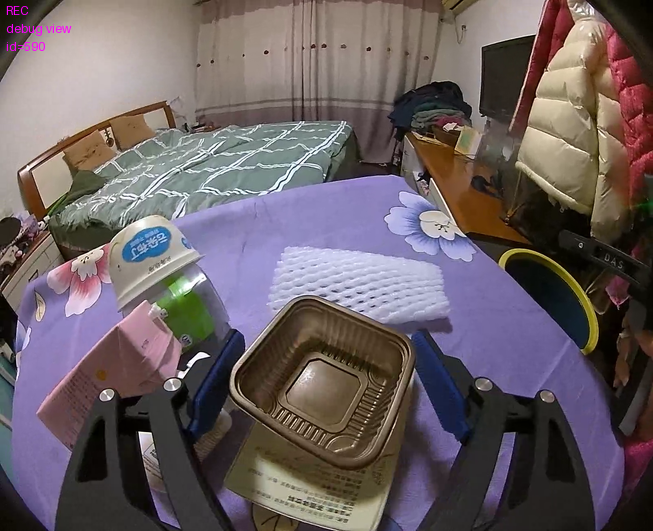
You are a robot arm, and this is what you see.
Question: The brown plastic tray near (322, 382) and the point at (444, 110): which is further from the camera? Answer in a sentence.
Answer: Of the brown plastic tray near (322, 382) and the point at (444, 110), the one sitting further away is the point at (444, 110).

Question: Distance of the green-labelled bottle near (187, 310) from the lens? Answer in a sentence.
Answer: In this image, the depth of the green-labelled bottle near (187, 310) is roughly 14.8 cm.

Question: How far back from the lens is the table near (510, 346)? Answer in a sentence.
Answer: The scene depth at the table near (510, 346) is 16.4 cm.

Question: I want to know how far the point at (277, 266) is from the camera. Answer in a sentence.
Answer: Looking through the camera, the point at (277, 266) is about 22.5 cm away.

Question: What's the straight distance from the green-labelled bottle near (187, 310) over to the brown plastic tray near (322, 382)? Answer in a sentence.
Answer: From the green-labelled bottle near (187, 310) to the brown plastic tray near (322, 382) it is 10.2 cm.

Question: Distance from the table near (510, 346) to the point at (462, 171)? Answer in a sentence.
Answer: The Euclidean distance from the point at (462, 171) to the table near (510, 346) measures 119.4 cm.

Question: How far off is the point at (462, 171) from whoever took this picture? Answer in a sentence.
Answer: The distance from the camera to the point at (462, 171) is 106.8 cm.

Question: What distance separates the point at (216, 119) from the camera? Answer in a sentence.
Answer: In camera coordinates, the point at (216, 119) has a depth of 261.6 cm.

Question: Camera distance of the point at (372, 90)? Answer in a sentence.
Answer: The depth of the point at (372, 90) is 223.1 cm.

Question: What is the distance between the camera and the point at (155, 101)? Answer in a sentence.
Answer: The point at (155, 101) sits 183.4 cm from the camera.

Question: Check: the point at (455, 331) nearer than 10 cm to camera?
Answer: nope

